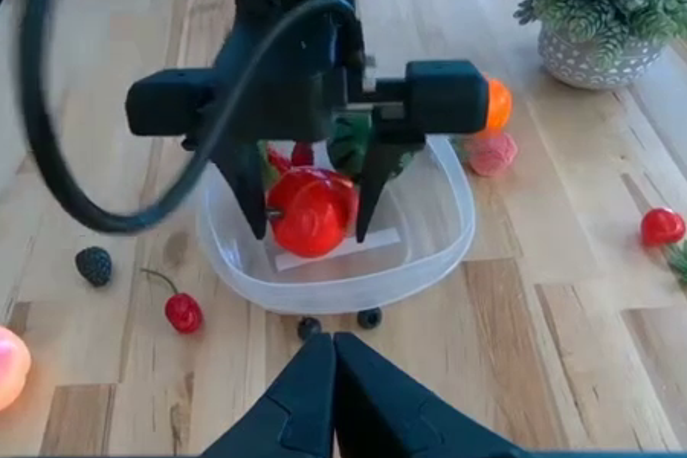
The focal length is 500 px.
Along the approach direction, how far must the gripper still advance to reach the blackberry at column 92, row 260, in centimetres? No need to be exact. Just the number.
23

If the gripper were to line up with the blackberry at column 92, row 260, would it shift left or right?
left

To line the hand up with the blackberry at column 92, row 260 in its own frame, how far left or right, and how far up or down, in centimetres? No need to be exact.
left 15; down 6

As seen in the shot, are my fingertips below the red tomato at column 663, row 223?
Yep.

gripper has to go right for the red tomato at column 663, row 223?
Yep.

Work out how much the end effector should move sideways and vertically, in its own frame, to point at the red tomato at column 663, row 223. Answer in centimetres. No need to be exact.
right 24; down 3

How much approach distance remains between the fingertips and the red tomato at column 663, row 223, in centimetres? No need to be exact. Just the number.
22

